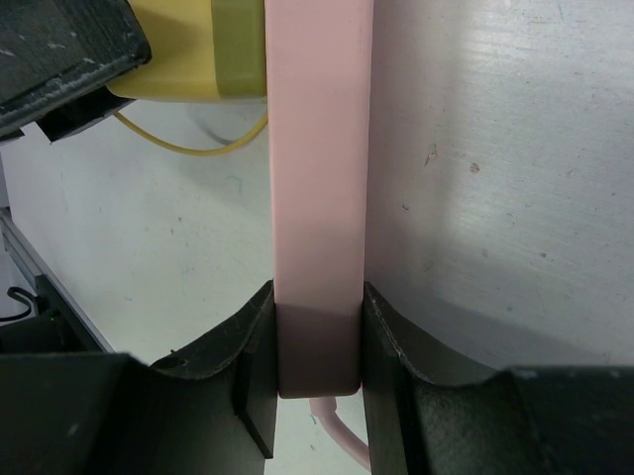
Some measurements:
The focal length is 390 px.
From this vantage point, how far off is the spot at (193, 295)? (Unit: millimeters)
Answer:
around 246 mm
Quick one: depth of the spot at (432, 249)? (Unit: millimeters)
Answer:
around 129 mm
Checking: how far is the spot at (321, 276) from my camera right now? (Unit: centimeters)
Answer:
around 11.4 cm
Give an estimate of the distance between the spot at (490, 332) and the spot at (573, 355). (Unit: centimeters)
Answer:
around 2.2 cm
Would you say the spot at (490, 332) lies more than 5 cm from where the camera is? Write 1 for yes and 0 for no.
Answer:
1
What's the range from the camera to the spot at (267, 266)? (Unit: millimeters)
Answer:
around 189 mm
